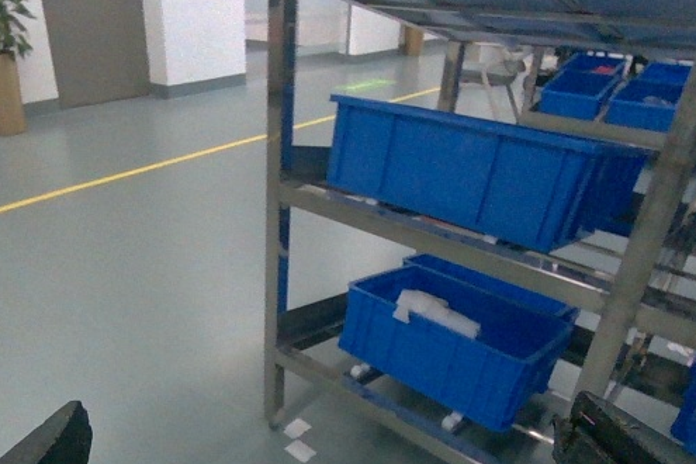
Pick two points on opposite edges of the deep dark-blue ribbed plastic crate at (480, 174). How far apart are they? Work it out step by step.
True size ~ 17.1 cm
Opposite edges: (471, 227), (491, 121)
Apparent size = sqrt((491 - 471)**2 + (227 - 121)**2) = 108 px
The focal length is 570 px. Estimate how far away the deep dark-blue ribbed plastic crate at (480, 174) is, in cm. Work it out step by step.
Distance from the camera = focal length * true size / apparent size = 570 * 17.1 / 108 = 90.2 cm
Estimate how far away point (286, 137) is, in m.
1.102
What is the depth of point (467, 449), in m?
1.086
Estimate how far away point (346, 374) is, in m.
1.302
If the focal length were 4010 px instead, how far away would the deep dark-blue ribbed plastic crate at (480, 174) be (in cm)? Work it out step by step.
Distance from the camera = focal length * true size / apparent size = 4010 * 17.1 / 108 = 634.9 cm
